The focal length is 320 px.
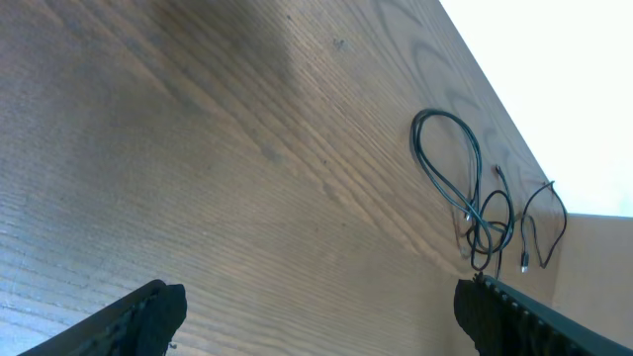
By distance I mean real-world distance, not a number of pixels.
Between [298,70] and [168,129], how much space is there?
0.454 feet

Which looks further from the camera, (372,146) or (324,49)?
(372,146)

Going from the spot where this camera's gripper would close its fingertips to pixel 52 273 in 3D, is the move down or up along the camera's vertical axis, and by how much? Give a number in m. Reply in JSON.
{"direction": "down", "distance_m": 0.026}

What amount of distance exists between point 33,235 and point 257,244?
0.157 m

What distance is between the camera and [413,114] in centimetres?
44.0

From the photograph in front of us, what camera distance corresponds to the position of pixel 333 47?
34.7cm

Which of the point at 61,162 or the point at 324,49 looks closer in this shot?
the point at 61,162

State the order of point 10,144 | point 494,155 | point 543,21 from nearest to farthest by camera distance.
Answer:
1. point 10,144
2. point 543,21
3. point 494,155

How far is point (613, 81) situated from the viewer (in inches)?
19.46

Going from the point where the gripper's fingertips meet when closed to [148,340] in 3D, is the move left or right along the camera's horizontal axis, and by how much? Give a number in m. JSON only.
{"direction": "left", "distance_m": 0.042}

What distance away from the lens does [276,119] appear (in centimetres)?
30.4

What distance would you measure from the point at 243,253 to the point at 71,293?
0.403ft

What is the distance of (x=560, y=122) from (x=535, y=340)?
0.701 metres

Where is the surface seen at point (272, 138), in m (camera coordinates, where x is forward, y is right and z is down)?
(0.301, -0.043, -0.037)

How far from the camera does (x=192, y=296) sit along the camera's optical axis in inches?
10.14

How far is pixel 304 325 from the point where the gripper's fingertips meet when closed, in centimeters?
26.1

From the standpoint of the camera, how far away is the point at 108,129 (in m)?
0.219

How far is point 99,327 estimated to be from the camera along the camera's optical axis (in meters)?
0.066

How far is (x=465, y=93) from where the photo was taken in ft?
1.731

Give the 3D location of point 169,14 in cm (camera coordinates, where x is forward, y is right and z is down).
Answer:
(24.2, -11.4, -12.5)

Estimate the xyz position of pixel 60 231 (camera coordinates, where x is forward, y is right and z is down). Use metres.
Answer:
(0.204, -0.166, 0.034)

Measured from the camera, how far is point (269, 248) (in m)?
0.302

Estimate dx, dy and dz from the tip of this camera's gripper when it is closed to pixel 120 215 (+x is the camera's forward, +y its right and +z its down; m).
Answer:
(0.130, -0.139, -0.008)

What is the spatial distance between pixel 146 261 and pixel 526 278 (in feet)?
2.598

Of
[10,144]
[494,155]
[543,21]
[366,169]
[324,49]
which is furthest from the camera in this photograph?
[494,155]

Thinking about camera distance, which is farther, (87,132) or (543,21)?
(543,21)

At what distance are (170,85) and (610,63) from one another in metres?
0.596
